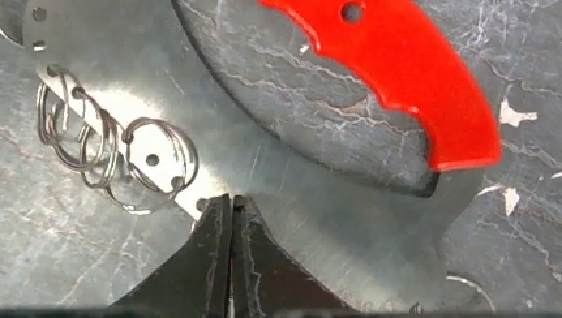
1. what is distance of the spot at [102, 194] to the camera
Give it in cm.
17
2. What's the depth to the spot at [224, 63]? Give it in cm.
17
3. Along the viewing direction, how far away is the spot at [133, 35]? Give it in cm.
17
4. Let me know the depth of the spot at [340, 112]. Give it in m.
0.17
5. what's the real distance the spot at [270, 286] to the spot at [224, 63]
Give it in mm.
96
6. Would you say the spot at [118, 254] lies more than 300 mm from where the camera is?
No.
